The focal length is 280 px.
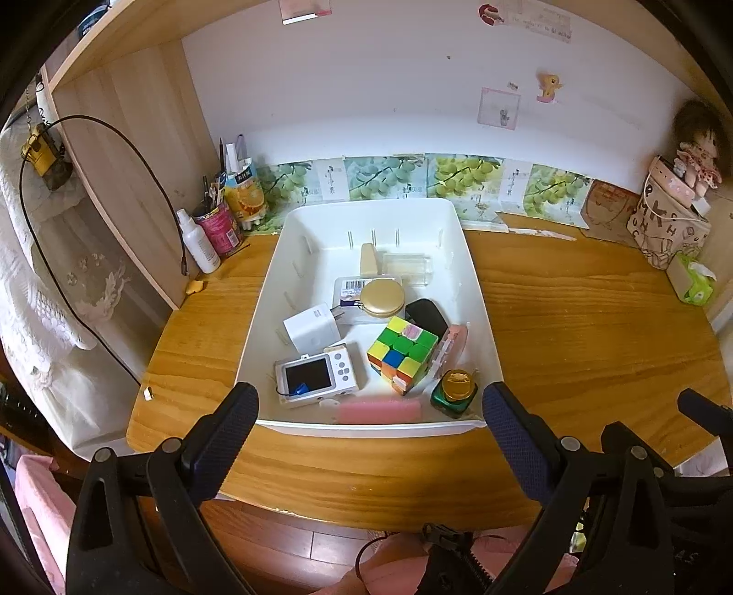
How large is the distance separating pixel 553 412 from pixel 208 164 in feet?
2.100

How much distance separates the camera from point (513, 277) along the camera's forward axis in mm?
363

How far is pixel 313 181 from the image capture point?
1.550 feet

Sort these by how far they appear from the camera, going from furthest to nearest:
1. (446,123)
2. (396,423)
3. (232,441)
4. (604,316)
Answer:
(446,123)
(604,316)
(396,423)
(232,441)

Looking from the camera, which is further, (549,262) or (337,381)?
(549,262)

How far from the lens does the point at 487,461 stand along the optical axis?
0.234m

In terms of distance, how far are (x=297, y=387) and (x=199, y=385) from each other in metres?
0.148

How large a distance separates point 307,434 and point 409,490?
0.116 m

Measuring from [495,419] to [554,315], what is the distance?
308 mm

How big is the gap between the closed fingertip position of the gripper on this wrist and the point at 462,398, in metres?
0.142

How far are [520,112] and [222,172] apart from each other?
0.519m

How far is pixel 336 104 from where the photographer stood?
36.8 cm

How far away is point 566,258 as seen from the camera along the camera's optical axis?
0.380 metres

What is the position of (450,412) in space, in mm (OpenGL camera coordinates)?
(79, -101, -245)

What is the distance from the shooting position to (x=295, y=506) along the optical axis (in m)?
0.224

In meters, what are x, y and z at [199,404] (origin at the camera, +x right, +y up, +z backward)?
(-0.210, -0.123, -0.293)

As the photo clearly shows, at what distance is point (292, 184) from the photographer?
1.578 feet

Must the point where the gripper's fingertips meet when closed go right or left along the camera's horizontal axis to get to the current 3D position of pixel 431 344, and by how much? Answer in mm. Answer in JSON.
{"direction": "right", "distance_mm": 63}

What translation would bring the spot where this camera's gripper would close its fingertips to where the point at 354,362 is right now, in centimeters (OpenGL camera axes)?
(-1.4, -2.9, -18.1)

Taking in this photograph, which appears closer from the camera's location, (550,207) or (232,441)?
(232,441)

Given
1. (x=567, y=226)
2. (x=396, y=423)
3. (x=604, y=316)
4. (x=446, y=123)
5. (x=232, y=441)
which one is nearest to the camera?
(x=232, y=441)

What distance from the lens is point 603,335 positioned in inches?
11.50

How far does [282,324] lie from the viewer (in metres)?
0.316

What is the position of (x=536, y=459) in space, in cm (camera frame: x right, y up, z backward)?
(5.1, -4.6, -6.4)

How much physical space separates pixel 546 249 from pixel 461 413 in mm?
325

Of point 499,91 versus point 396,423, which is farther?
point 499,91

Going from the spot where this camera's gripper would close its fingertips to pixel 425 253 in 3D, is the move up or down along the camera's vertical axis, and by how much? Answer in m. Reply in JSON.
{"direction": "up", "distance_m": 0.110}
